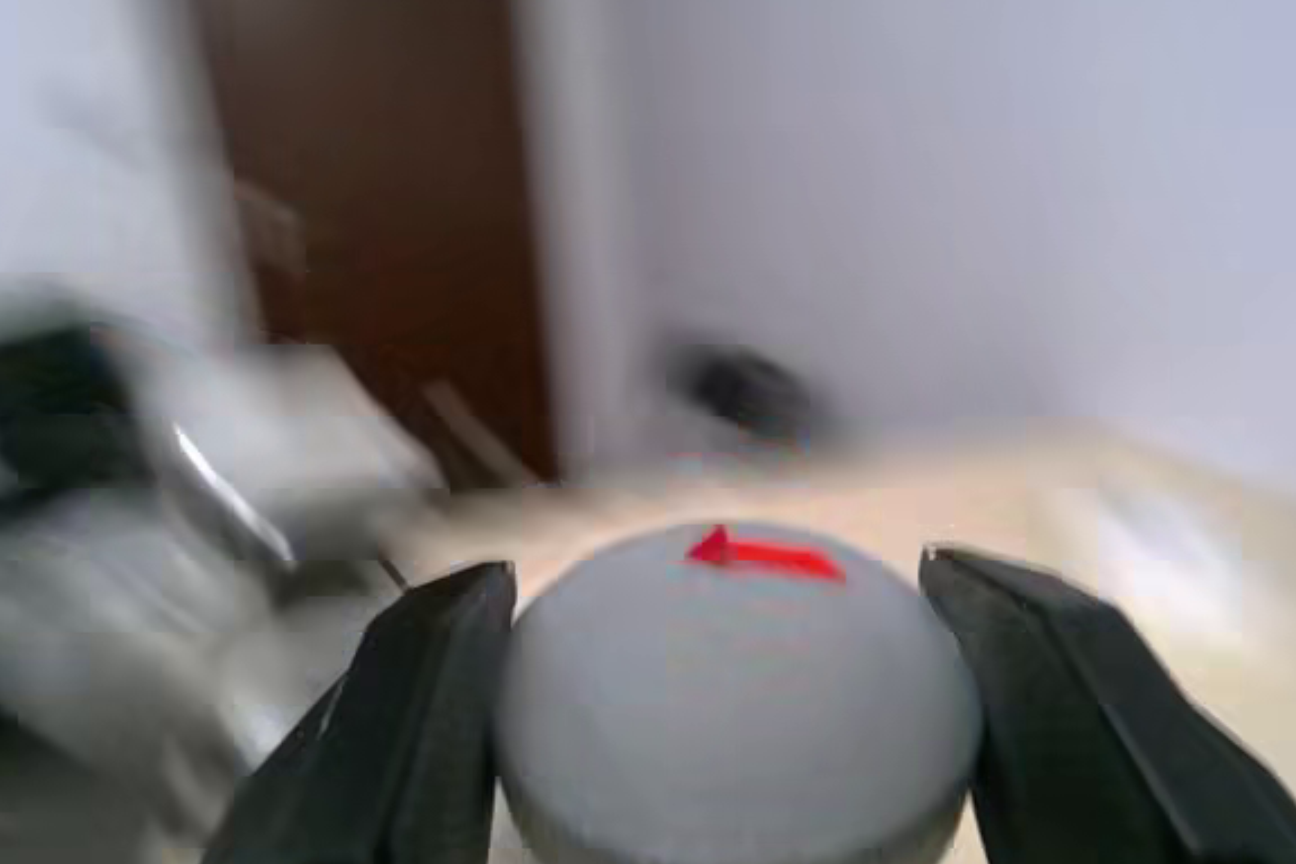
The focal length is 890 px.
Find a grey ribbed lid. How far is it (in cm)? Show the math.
Location: (739, 743)
Edge pixels: (506, 687), (967, 779)
Size in the image = √((967 - 506)² + (779 - 687)²) = 470 px
Actual size ≈ 4.4 cm
Distance from the camera = focal length · actual size / size in the image = 890 · 4.4 / 470 = 8.3 cm
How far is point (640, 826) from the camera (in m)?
0.072
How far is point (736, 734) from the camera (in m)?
0.078
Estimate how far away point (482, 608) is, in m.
0.087
